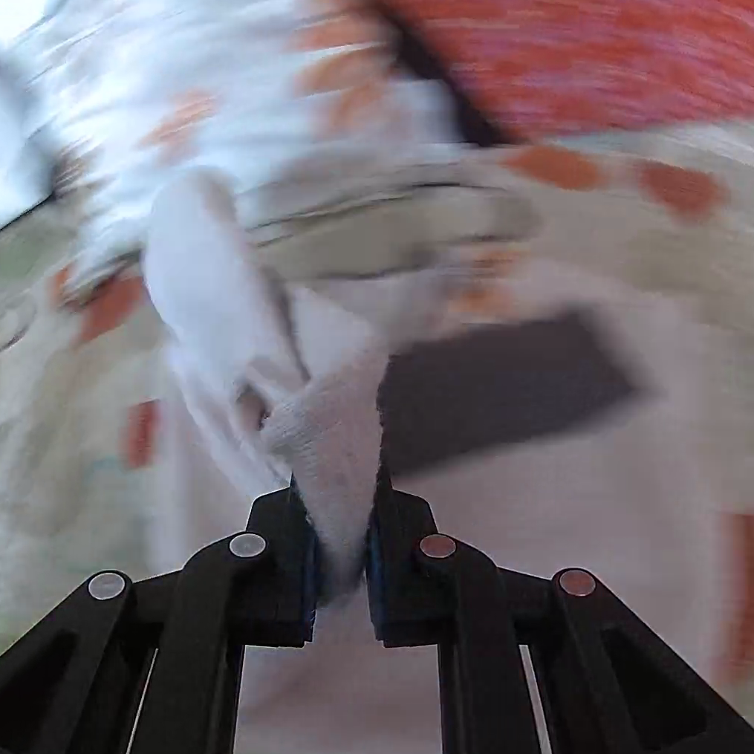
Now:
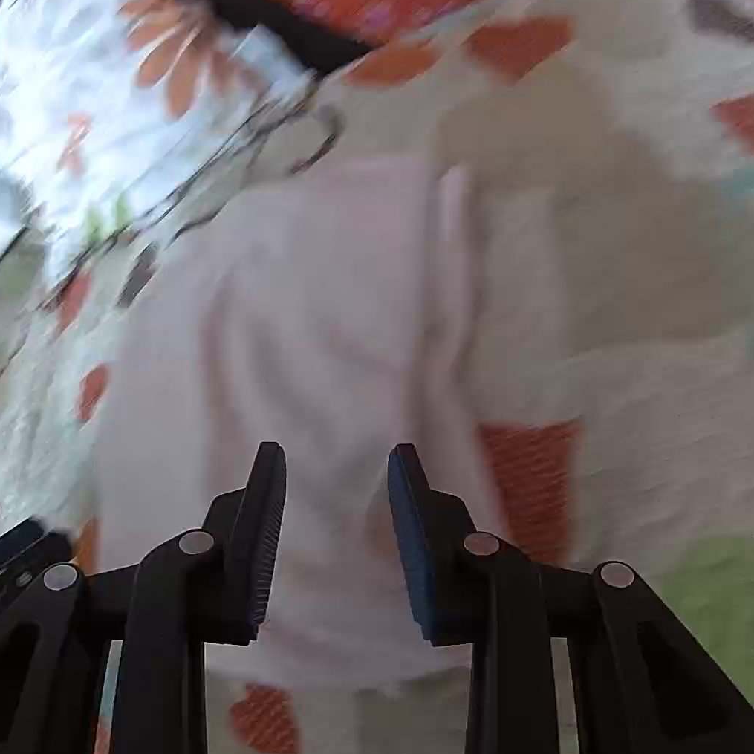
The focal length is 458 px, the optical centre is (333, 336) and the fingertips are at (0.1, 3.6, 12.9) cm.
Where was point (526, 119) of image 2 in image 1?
[703, 262]
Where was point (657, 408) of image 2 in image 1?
out of view
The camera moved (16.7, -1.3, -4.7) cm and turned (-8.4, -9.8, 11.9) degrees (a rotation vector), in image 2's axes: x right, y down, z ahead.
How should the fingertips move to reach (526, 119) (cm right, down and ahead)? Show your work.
Same point in image 1: (703, 262)
Lens distortion: too large to triangulate
Depth by eye ~ 23.1 cm
Right of the camera ~ 11.4 cm
Down from the camera ~ -12.8 cm
From the fingertips = (right, down, depth) - fingertips = (11.4, -12.8, 23.1) - (0.1, 3.6, 12.9) = (11.3, -16.4, 10.2) cm
Would the fingertips close on that exact spot? no
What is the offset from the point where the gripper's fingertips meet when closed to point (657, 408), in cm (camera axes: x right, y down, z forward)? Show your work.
Same point in image 1: out of view, so can't triangulate
Depth by eye ~ 14.0 cm
Right of the camera ~ 12.3 cm
Down from the camera ~ 2.7 cm
From the fingertips = (right, down, depth) - fingertips = (12.3, 2.7, 14.0) - (0.1, 3.6, 12.9) = (12.2, -0.9, 1.1) cm
Would the fingertips close on that exact spot? no
